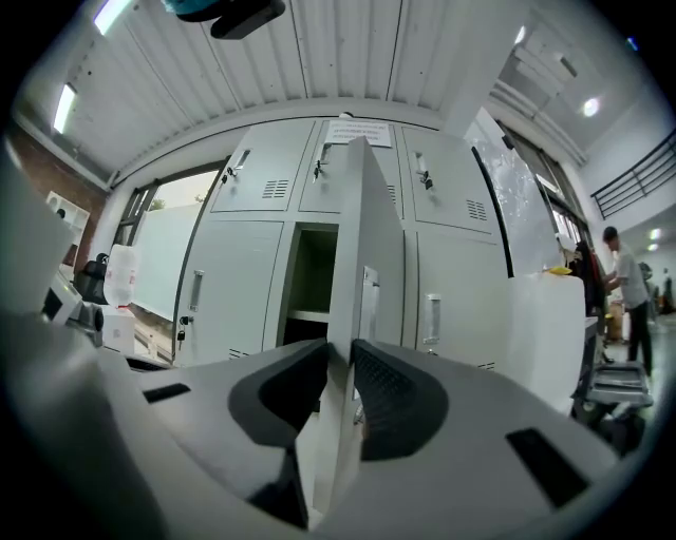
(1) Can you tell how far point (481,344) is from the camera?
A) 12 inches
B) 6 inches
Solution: A
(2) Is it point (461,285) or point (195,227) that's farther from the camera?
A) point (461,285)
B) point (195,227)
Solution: B
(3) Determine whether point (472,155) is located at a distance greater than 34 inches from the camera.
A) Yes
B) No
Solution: B
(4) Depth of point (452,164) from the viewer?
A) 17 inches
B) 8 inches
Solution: A
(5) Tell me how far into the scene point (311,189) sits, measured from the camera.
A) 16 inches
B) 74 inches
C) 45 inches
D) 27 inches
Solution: A
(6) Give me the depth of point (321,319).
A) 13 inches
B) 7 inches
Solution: A
